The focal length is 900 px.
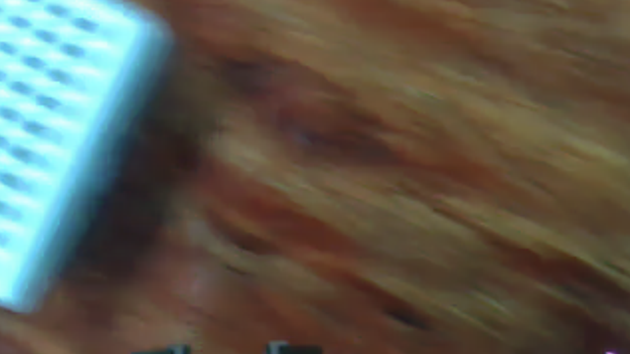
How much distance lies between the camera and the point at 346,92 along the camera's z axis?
370mm

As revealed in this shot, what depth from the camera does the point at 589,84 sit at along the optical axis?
373mm

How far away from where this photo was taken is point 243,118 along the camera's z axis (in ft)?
1.213

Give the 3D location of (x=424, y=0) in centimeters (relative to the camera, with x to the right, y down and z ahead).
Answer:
(4.5, -7.2, 36.9)

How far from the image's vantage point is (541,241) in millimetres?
378

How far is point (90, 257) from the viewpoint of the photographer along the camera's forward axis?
1.220 ft

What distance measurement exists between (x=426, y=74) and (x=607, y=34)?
7.4cm

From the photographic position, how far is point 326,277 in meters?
0.376

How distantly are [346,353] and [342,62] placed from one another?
120 mm

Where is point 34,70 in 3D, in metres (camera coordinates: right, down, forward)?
(-0.112, -0.042, 0.351)

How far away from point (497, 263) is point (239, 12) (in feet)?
0.483

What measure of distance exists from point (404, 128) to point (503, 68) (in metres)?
0.047

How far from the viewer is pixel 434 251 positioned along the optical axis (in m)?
0.377

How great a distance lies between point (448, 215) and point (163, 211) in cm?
11.7

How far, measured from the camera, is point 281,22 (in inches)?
14.47

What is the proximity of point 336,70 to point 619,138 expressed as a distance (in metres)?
0.117

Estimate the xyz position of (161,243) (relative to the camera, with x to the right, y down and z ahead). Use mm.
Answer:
(-64, 28, 373)

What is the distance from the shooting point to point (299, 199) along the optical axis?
0.373 meters
